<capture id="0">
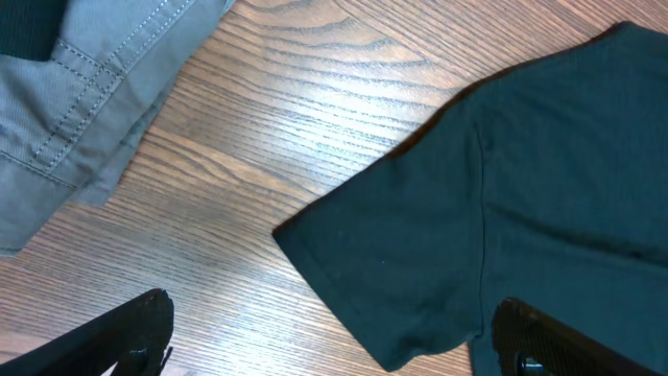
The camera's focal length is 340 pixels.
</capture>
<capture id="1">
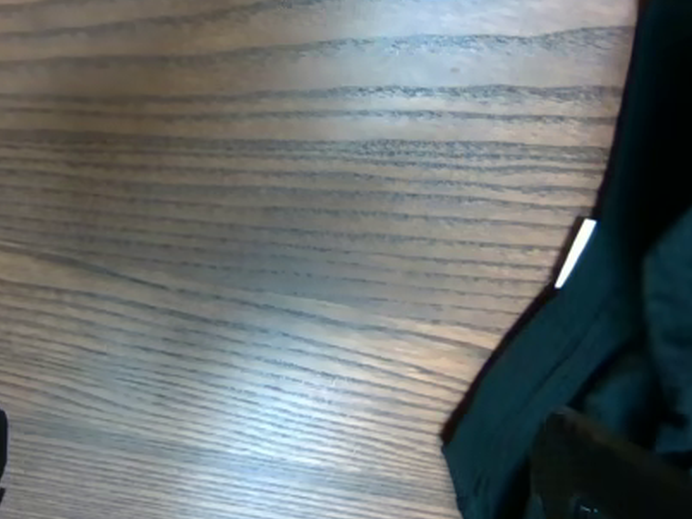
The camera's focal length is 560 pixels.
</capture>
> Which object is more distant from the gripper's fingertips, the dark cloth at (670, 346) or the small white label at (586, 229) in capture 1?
the dark cloth
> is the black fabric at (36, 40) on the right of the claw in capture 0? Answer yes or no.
no
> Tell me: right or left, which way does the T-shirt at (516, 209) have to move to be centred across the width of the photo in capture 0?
left
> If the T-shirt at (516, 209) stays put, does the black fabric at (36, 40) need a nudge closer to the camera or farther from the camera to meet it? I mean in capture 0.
farther
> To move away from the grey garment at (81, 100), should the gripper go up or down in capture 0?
down
